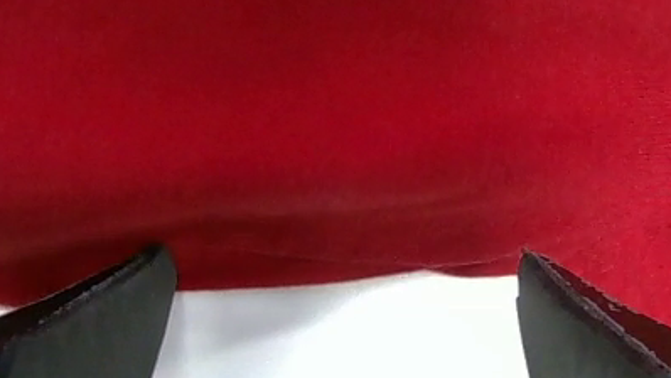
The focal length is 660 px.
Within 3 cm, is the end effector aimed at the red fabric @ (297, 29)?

no

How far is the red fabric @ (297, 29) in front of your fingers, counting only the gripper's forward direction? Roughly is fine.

0.03 m

